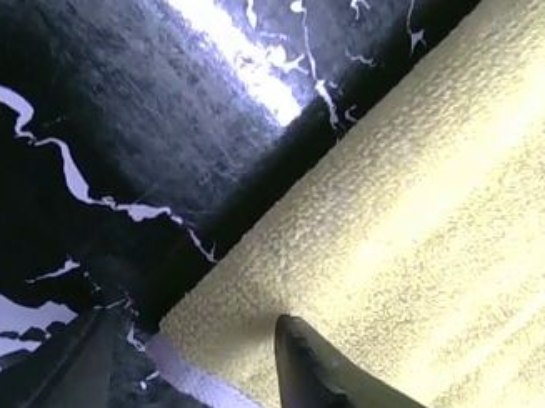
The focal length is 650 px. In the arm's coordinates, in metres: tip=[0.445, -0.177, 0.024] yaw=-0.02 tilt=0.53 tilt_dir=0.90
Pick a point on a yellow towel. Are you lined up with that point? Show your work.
Yellow towel: pixel (510, 240)
Spot straight below the gripper: (188, 323)
Offset right in the image ≈ 0.088 m
Offset up in the image ≈ 0.012 m
Image right, in the arm's axes = (cos(yaw), sin(yaw)) = (cos(-0.02), sin(-0.02)) = (1.000, -0.020)
Image up, in the arm's axes = (-sin(yaw), cos(yaw)) = (0.020, 1.000)
Move = offset right × image right + offset up × image up = 0.088 × (1.000, -0.020) + 0.012 × (0.020, 1.000) = (0.088, 0.010) m
New position = tip + move = (0.445, -0.177) + (0.088, 0.010) = (0.533, -0.167) m
Distance to move = √(0.088² + 0.010²) = 0.089 m
Lined up (within 0.02 m)? 0.089 ≥ 0.02, so no
